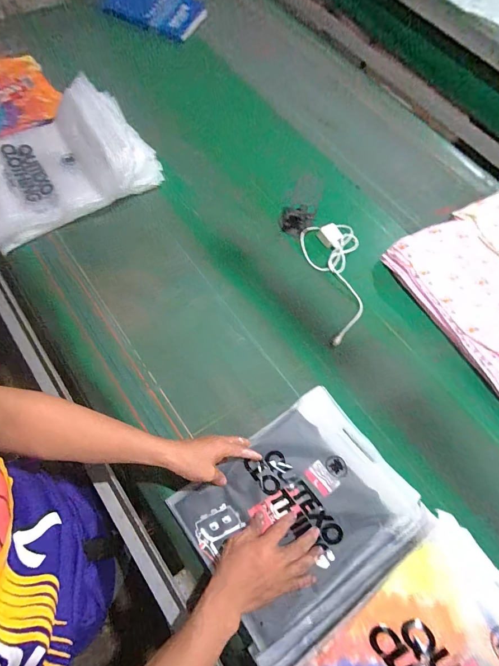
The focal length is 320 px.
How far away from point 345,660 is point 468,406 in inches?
21.17

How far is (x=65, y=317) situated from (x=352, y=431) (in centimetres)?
60.2

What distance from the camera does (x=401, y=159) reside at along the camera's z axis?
4.909 feet

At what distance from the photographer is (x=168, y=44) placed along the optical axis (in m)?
1.329

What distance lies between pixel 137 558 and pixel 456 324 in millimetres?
773

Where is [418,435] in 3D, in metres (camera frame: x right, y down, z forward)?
(0.340, 0.229, 0.716)

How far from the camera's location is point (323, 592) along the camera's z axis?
435 millimetres

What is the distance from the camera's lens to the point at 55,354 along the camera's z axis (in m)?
0.578

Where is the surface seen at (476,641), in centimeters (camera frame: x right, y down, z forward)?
(25.8, 36.4, 37.5)

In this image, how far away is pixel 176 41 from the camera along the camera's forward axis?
50.63 inches

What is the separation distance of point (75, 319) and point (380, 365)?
677mm

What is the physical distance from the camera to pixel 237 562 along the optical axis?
391mm

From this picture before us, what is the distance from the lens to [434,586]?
0.407m

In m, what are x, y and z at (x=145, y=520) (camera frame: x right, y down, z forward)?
(-0.182, 0.326, 0.482)

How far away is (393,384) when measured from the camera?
75.8cm

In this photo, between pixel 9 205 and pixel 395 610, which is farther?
pixel 9 205

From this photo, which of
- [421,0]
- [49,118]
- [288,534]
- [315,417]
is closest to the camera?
[288,534]

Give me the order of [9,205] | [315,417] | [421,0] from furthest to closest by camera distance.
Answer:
[421,0] → [9,205] → [315,417]

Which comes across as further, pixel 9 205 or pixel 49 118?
pixel 49 118

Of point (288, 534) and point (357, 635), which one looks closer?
point (357, 635)

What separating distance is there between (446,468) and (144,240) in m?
0.801

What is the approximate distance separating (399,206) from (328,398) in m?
0.639

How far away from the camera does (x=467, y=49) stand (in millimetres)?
1921
